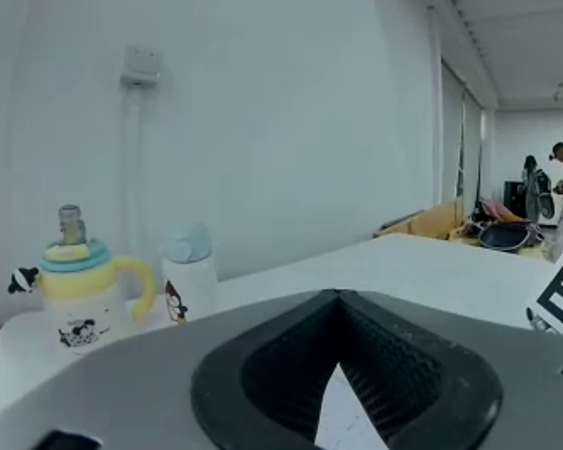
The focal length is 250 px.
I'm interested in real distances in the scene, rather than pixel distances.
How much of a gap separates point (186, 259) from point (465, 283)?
1.914 ft

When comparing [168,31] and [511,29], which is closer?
[168,31]

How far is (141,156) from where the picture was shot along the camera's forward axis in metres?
0.56

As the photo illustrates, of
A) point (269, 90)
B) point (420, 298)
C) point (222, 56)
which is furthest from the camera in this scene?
point (269, 90)

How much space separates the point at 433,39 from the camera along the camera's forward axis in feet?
4.90

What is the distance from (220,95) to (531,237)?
201.8 cm

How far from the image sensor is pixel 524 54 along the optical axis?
6.258 ft

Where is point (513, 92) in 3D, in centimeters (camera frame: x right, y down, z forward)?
(431.0, -233.9, 313.1)

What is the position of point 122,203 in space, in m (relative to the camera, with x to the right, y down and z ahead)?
(-0.363, -0.036, 0.556)

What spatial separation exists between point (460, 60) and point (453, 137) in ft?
3.39

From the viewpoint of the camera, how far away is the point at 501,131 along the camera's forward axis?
3571mm

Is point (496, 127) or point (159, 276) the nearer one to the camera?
point (159, 276)

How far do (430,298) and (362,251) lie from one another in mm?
351

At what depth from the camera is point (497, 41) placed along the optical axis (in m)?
1.85

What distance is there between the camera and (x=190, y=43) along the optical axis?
1.799 feet

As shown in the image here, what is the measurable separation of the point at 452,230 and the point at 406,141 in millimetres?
1137

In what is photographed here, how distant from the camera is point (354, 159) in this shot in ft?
3.43

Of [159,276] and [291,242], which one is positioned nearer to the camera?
[159,276]

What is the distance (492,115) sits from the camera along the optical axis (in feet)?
11.75

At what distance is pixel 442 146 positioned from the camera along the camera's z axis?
1.70m

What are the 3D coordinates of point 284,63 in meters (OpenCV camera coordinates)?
(-0.005, -0.524, 0.731)

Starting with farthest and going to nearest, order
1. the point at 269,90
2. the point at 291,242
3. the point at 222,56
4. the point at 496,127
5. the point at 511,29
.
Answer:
the point at 496,127, the point at 511,29, the point at 291,242, the point at 269,90, the point at 222,56

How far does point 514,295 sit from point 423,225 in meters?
1.19
